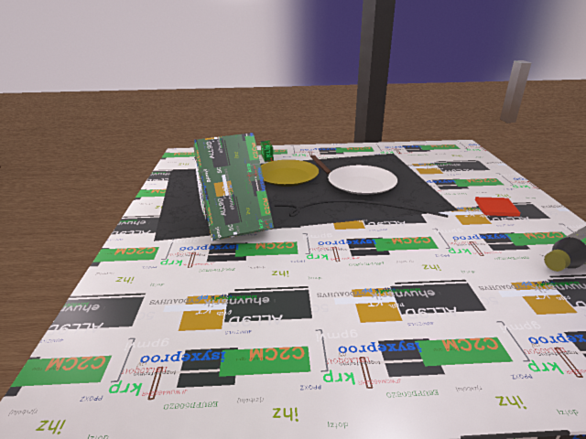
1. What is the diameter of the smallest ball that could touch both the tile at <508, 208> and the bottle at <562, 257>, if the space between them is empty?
roughly 10.7 cm
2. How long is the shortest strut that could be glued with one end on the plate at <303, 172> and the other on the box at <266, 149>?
roughly 3.7 cm
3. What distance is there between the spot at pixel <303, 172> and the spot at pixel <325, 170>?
roughly 5.3 cm
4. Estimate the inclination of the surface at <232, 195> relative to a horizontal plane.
roughly 54 degrees
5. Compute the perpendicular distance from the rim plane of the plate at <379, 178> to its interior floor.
roughly 1.6 cm
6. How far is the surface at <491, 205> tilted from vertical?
roughly 90 degrees
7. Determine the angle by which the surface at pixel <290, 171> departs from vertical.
roughly 88 degrees
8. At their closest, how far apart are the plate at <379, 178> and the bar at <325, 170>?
roughly 2.3 cm
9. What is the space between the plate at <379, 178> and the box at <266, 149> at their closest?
roughly 17.9 cm
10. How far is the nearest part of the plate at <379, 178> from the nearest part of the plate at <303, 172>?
roughly 2.6 cm
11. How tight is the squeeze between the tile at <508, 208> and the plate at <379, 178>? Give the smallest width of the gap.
roughly 15.8 cm
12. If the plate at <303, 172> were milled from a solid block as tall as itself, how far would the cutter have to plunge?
roughly 1.4 cm
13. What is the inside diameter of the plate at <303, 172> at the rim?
roughly 13.7 cm
